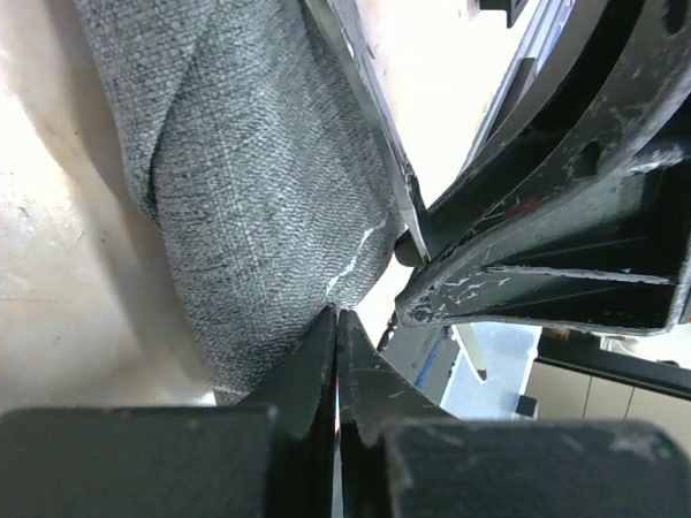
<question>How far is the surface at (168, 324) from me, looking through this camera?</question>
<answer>about 124 mm</answer>
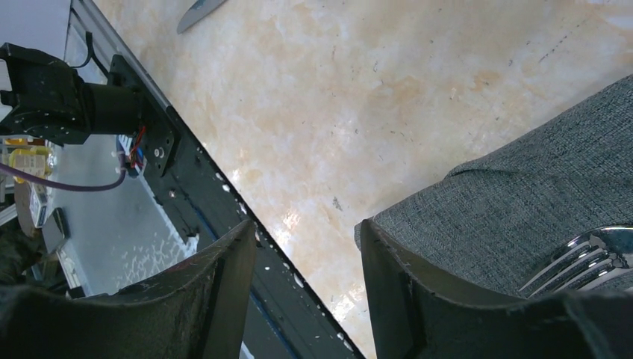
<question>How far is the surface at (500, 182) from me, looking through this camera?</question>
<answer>about 160 mm</answer>
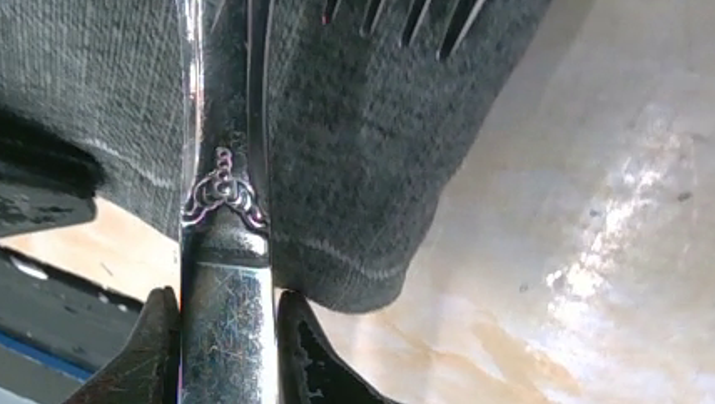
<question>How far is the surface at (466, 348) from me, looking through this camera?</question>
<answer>about 178 mm</answer>
